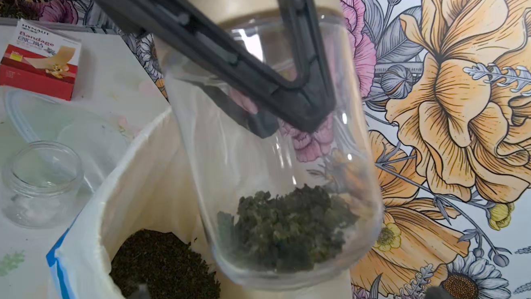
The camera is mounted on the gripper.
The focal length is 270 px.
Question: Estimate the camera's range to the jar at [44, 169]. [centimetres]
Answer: 44.4

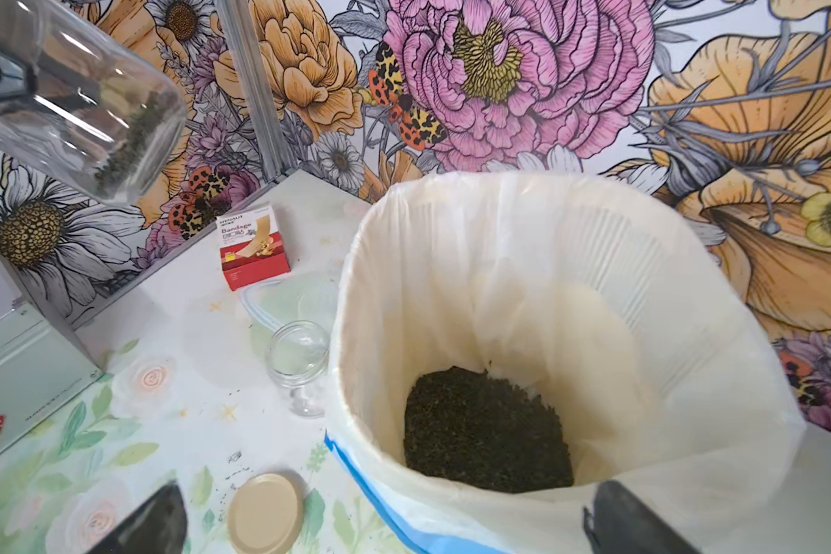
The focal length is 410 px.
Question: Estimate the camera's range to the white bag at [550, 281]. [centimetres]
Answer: 38.8

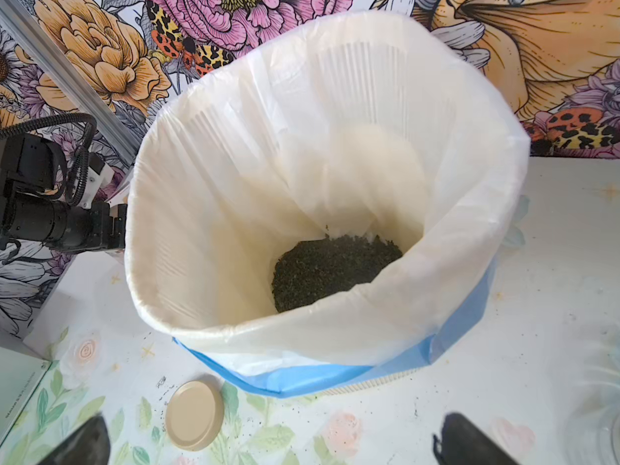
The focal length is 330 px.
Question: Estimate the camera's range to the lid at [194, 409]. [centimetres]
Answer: 45.6

